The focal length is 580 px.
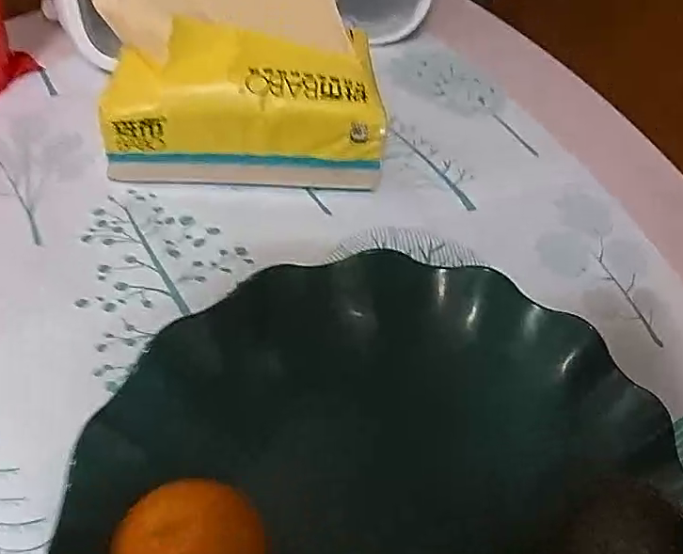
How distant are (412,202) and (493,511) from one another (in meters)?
0.16

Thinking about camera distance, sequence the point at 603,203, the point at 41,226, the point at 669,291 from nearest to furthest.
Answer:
1. the point at 41,226
2. the point at 669,291
3. the point at 603,203

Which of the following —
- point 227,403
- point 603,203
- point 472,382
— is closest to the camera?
point 227,403

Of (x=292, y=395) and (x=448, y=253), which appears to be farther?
(x=448, y=253)

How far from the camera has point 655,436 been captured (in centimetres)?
20.3

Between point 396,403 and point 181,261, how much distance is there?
0.11 m

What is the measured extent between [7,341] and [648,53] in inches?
71.83

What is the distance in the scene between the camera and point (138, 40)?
25.0 centimetres

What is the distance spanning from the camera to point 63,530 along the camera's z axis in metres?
0.14

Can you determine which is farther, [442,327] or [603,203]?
[603,203]

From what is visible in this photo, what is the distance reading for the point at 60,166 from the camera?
0.926 ft

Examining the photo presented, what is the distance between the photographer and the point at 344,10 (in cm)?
38.6

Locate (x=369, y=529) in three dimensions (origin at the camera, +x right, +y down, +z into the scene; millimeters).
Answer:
(11, 83, 180)

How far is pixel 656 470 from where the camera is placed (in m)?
0.20

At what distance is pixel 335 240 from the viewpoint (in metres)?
0.27

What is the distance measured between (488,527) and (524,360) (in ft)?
0.23

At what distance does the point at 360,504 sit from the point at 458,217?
16.2cm

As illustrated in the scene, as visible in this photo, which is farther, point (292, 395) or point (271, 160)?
point (271, 160)

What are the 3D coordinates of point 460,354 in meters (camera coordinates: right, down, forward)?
(0.048, 0.029, 0.226)

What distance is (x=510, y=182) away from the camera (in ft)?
1.06

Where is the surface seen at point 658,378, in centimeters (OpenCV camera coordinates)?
(16.0, 3.9, 25.5)

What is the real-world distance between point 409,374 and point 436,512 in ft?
0.18

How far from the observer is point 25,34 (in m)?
0.39
